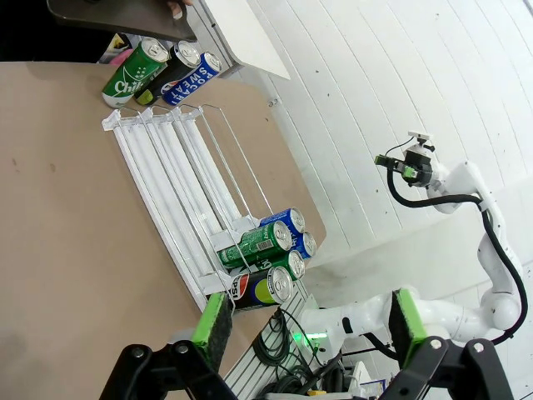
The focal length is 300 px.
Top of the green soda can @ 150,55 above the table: 13.2 centimeters
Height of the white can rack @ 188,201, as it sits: 4.8 centimeters
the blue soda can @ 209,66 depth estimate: 52.0 centimeters
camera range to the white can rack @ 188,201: 52.8 centimeters
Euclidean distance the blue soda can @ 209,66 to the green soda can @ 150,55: 15.8 centimeters
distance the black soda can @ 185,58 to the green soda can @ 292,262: 37.9 centimeters
